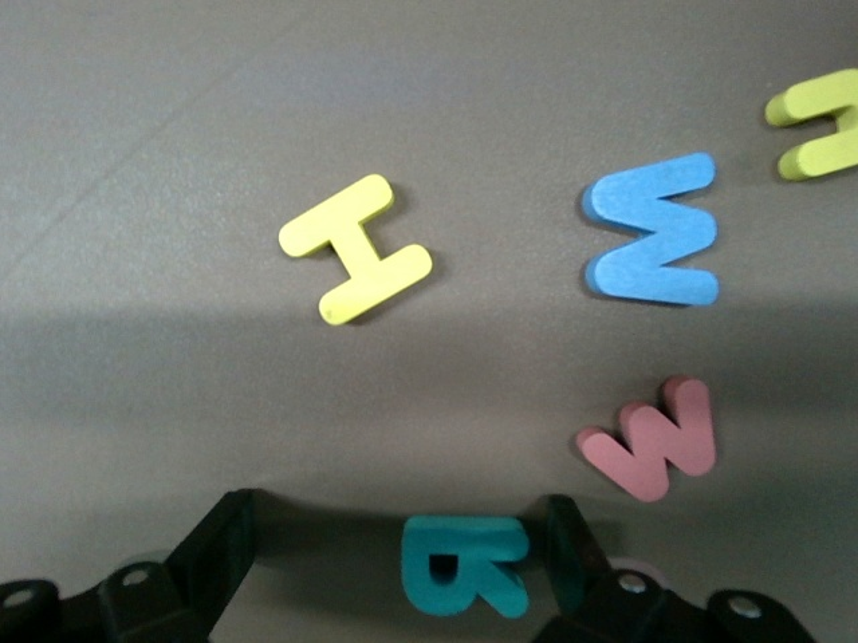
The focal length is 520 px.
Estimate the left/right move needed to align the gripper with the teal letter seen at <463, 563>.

0.018 meters right

